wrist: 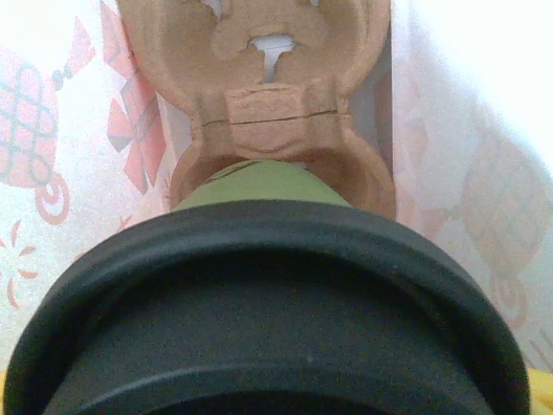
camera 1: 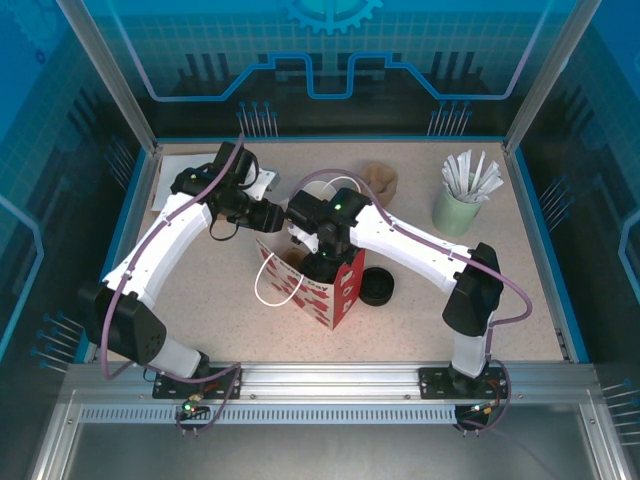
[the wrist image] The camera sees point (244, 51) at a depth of 21.6 cm.
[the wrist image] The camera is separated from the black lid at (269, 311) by 5.1 cm.
